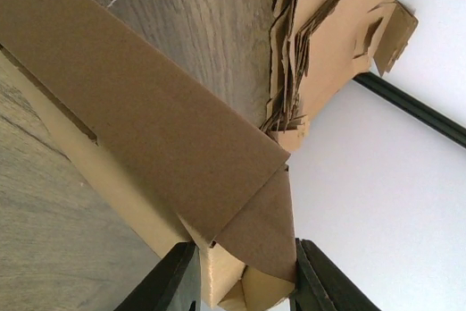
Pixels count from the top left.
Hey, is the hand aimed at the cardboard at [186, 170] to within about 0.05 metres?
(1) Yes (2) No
(1)
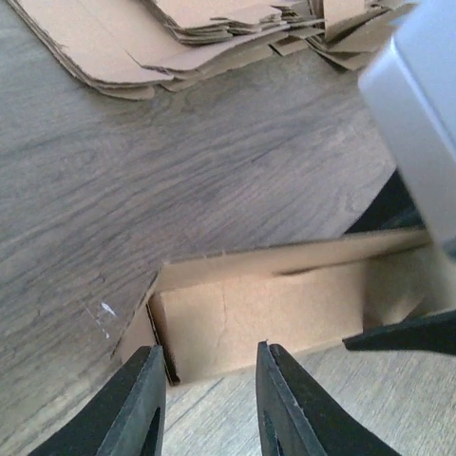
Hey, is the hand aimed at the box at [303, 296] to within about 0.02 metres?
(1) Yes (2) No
(2)
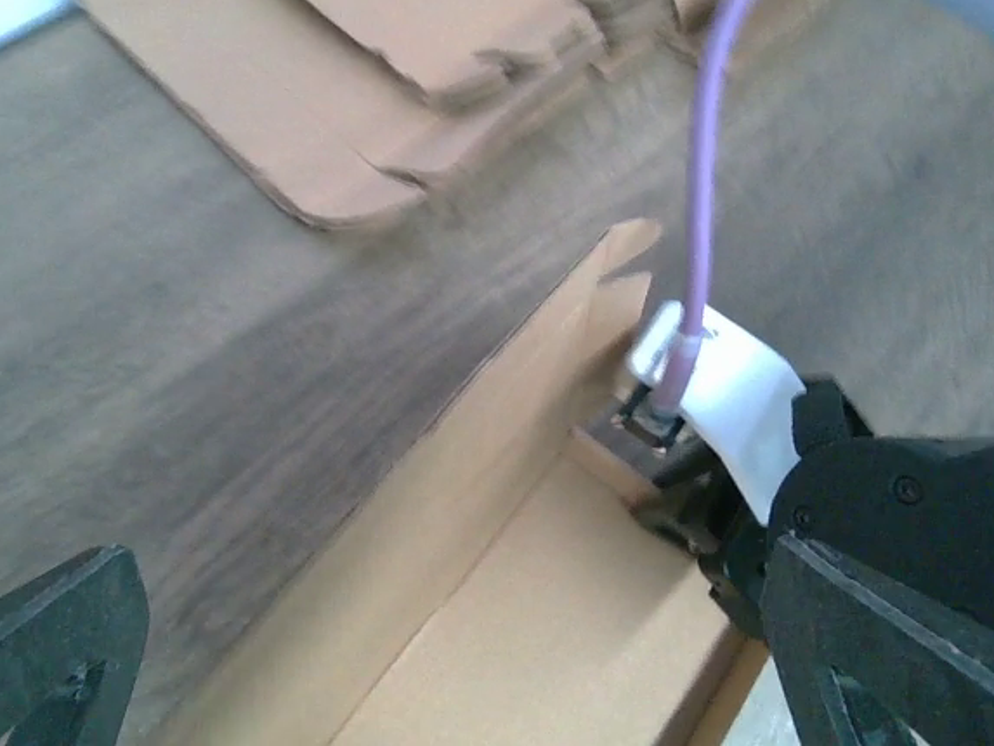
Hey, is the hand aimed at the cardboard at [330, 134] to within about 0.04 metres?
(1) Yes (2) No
(2)
